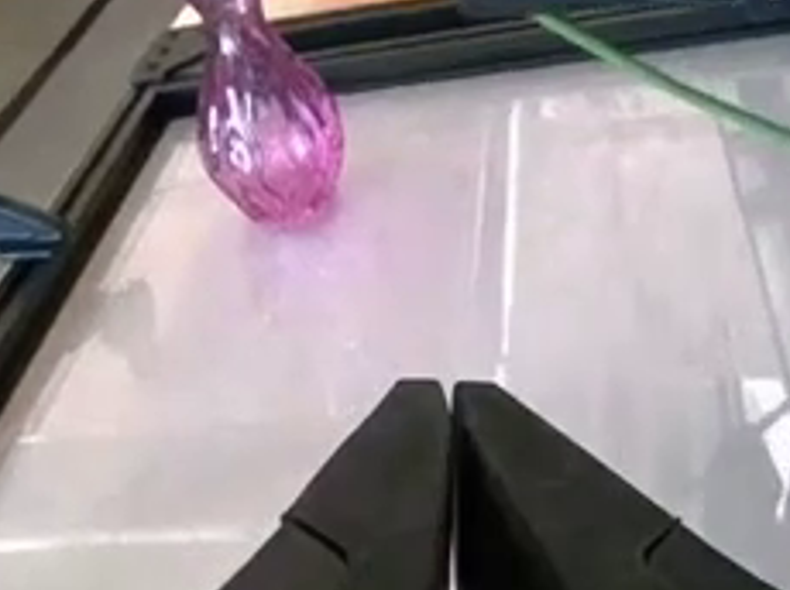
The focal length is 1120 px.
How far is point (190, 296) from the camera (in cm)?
44.9
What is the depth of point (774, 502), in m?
0.299
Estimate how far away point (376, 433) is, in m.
0.091
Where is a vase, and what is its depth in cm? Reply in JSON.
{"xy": [266, 118], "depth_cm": 45.1}
